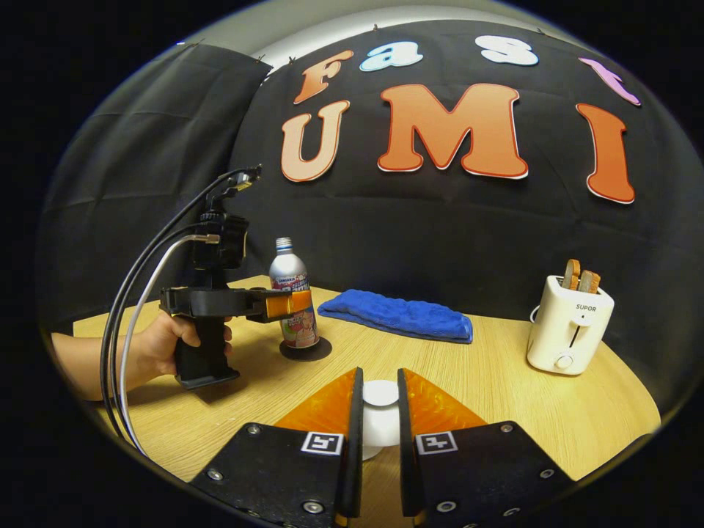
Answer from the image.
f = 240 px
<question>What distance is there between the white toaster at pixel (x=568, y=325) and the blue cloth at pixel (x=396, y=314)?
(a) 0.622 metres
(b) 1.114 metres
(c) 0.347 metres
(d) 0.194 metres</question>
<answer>c</answer>
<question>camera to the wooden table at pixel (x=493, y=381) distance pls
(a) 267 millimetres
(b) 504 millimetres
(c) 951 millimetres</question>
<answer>a</answer>
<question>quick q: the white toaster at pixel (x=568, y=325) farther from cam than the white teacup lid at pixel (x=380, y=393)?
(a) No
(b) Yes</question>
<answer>b</answer>
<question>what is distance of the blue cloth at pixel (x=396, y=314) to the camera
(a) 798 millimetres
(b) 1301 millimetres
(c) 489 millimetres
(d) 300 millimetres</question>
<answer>c</answer>
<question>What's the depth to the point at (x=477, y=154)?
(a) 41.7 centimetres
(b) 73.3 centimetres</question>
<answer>a</answer>
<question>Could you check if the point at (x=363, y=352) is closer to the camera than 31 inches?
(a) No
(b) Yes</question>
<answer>b</answer>
